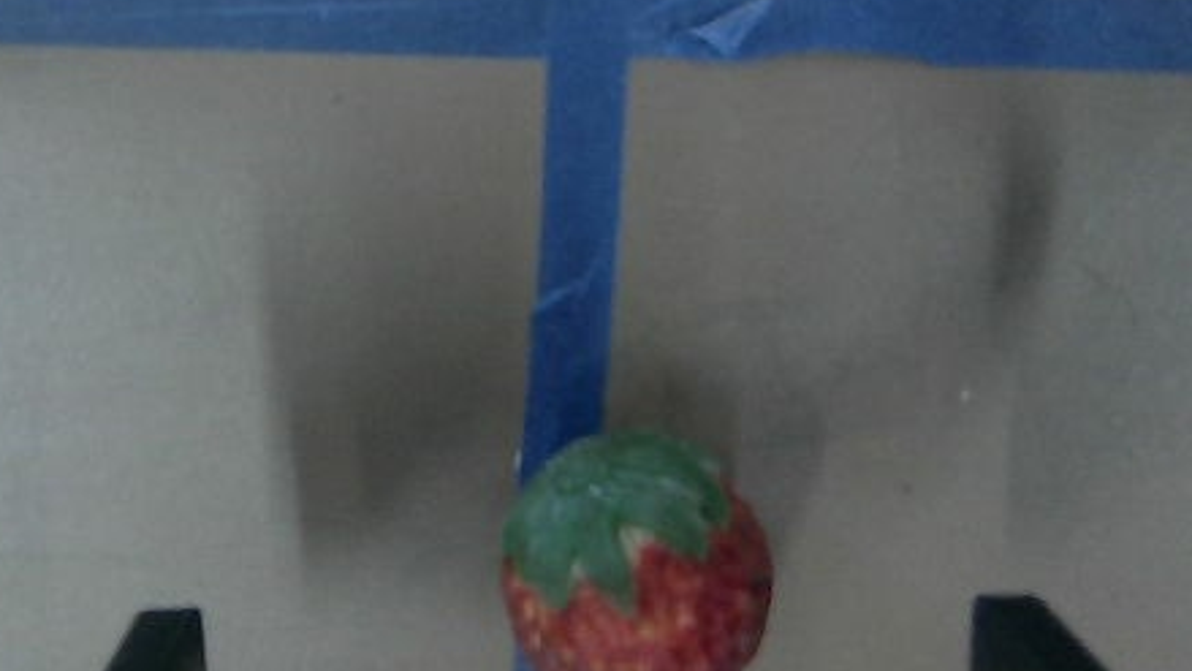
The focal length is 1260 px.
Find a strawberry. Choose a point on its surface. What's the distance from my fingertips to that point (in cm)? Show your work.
Where the fingertips would meet: pixel (580, 632), depth ≈ 16.0 cm
Strawberry: pixel (634, 547), depth ≈ 13.9 cm
Ahead = object depth - fingertip depth = 13.9 - 16.0 = -2.1 cm
Right of the fingertips ≈ 0.4 cm
Down from the fingertips ≈ -1.7 cm
Total distance = sqrt(ahead^2 + right^2 + down^2) = sqrt((-2.1)^2 + 0.4^2 + (-1.7)^2) = 2.7 cm
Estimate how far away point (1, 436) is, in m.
0.16
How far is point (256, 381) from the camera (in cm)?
16.0
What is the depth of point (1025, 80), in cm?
15.7
